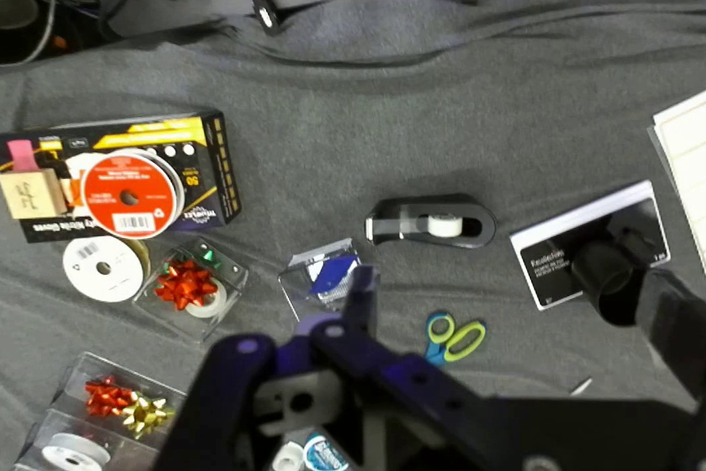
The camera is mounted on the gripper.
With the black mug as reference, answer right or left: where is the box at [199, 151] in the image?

left

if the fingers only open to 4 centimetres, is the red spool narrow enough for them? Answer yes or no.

no

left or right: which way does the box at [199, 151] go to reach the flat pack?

right

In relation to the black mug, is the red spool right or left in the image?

left

